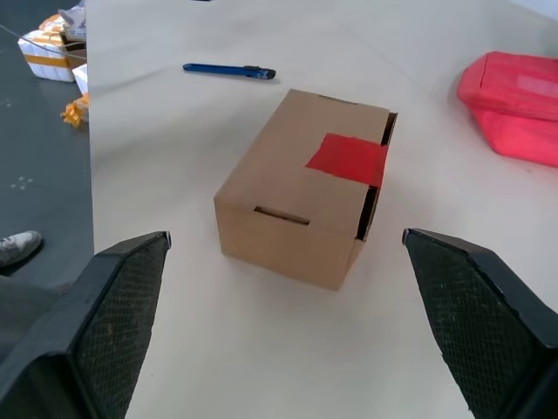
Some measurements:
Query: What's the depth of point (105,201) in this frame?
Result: It's roughly 30 cm from the lens.
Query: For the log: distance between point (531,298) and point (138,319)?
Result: Best guess: 8 cm.
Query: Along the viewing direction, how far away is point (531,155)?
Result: Roughly 33 cm from the viewpoint.
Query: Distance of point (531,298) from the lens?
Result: Roughly 6 cm.
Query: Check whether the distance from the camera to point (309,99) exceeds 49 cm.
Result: no
